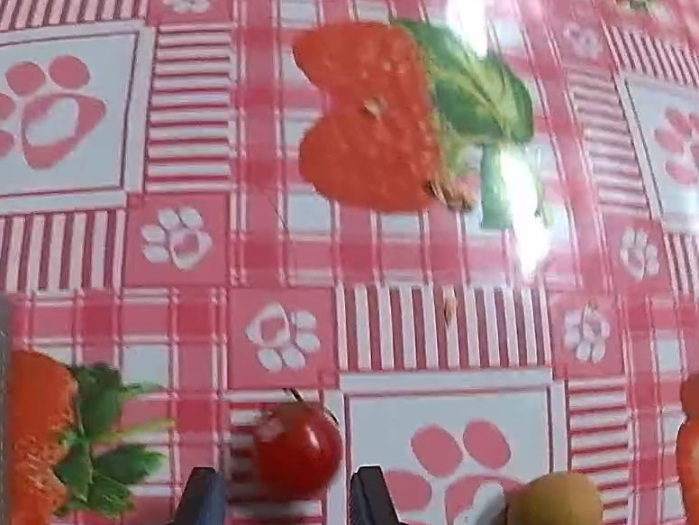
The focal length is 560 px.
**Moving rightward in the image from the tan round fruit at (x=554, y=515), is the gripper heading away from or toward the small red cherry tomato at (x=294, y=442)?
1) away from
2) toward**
1

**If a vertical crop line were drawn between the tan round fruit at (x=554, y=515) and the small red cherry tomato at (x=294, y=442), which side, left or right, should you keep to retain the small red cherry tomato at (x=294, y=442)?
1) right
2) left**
2

